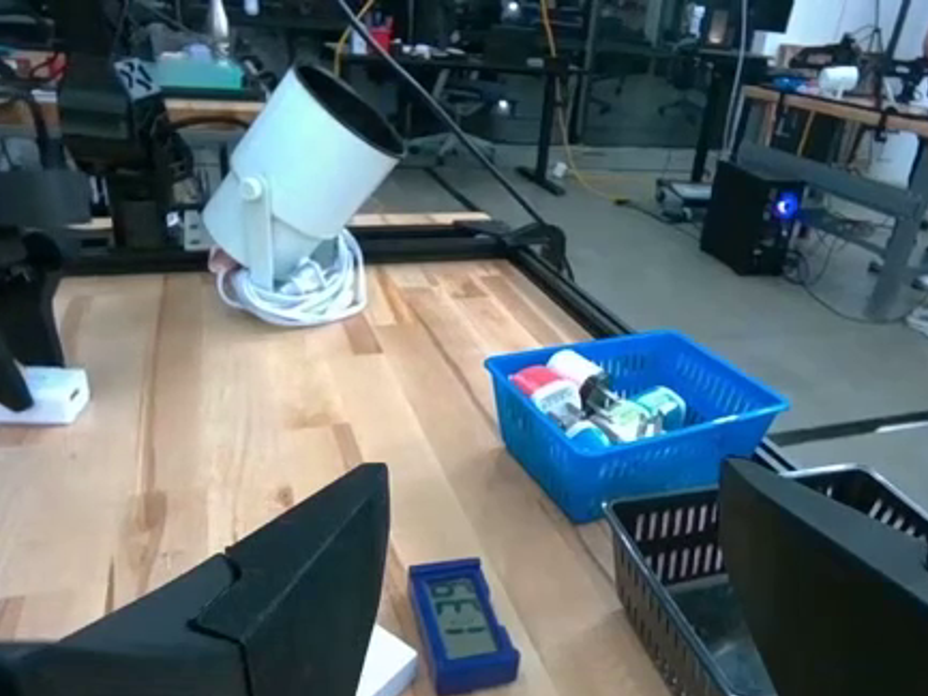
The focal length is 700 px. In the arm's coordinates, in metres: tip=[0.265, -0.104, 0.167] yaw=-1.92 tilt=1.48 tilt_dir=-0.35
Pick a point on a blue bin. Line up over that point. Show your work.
Blue bin: pixel (661, 463)
Spot straight below the gripper: below the image
Offset right in the image ≈ 0.082 m
Offset up in the image ≈ 0.233 m
Image right, in the arm's axes = (cos(yaw), sin(yaw)) = (cos(-1.92), sin(-1.92)) = (-0.342, -0.940)
Image up, in the arm's axes = (-sin(yaw), cos(yaw)) = (0.940, -0.342)
Move = offset right × image right + offset up × image up = 0.082 × (-0.342, -0.940) + 0.233 × (0.940, -0.342) = (0.191, -0.157) m
New position = tip + move = (0.265, -0.104) + (0.191, -0.157) = (0.456, -0.261) m
Distance to move = √(0.191² + (-0.157)²) = 0.247 m
Already lined up (within 0.02 m)? 0.247 ≥ 0.02, so no
